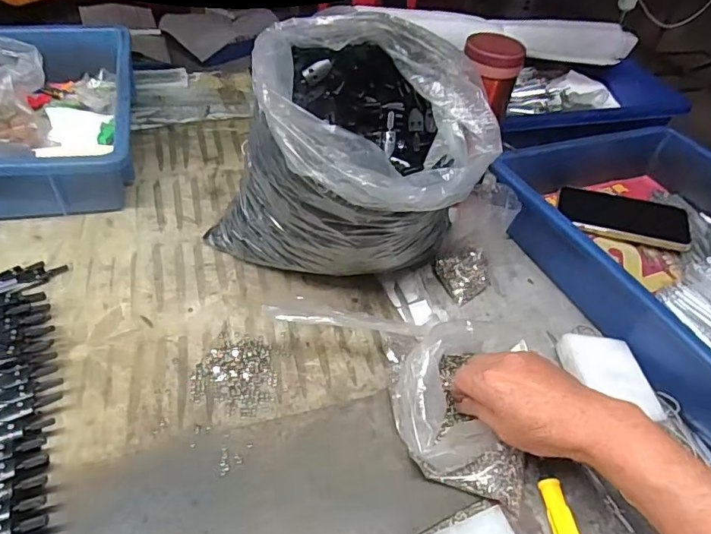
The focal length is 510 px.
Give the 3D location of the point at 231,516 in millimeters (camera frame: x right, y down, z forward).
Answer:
(-83, 167, 344)

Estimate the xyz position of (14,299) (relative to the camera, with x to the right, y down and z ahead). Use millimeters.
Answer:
(-278, 27, 417)

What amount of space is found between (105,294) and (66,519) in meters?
0.20

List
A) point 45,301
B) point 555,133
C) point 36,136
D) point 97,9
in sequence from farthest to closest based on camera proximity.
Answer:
point 97,9
point 555,133
point 36,136
point 45,301

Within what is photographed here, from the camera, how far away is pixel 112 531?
0.33 m

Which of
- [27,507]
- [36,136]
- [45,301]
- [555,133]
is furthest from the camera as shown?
[555,133]

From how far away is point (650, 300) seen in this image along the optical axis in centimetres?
42.0

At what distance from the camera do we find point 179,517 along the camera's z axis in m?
0.34

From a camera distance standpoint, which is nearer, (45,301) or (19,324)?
(19,324)

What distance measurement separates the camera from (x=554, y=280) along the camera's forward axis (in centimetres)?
53.6

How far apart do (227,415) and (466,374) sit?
18.5 centimetres

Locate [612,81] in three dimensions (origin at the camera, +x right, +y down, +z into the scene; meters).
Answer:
(0.394, -0.284, 0.777)

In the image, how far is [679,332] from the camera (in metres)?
0.40

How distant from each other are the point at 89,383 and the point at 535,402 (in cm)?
33.4

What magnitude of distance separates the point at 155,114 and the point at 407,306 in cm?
43.1

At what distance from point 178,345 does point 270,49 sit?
0.817 feet

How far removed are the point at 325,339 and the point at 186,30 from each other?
183.9 centimetres

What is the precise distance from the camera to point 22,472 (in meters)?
0.34

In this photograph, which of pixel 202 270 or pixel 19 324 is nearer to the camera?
pixel 19 324

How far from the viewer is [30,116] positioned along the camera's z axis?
571mm

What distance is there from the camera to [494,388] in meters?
0.35

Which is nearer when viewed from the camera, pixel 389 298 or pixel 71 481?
pixel 71 481

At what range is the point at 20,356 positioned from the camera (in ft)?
1.26
